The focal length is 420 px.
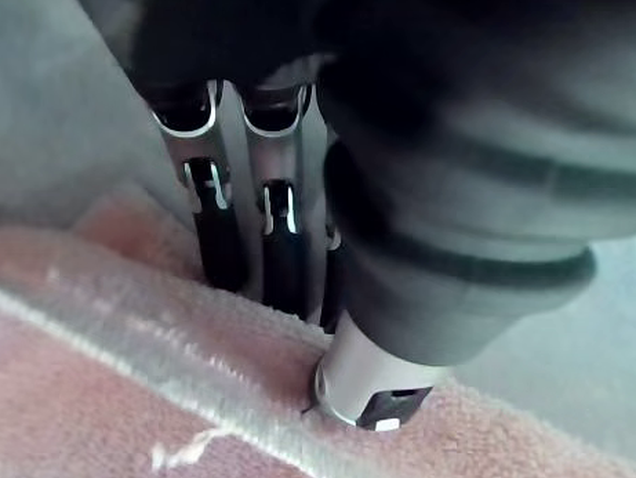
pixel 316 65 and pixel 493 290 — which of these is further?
pixel 316 65

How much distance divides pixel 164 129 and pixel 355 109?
60 millimetres

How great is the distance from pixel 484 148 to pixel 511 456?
7.5 cm

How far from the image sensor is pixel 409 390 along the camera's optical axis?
79 millimetres

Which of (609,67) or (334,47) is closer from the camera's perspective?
(609,67)

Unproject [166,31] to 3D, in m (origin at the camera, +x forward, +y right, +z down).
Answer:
(0.074, -0.025, -0.034)

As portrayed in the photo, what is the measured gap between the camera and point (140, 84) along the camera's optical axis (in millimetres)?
100

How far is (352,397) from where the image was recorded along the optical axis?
0.285ft

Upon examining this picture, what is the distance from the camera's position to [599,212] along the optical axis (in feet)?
0.167

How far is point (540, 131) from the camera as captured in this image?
0.200 feet

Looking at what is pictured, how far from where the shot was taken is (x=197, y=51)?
0.077 metres

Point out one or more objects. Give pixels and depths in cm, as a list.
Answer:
- cloth [91,475]: 9.9 cm

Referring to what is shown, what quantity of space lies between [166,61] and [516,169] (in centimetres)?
6.5

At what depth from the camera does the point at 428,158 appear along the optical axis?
7.0cm

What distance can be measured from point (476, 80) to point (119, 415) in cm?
9.8

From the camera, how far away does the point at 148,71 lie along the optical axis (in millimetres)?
90

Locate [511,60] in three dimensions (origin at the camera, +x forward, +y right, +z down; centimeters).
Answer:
(5.8, 2.6, -2.4)
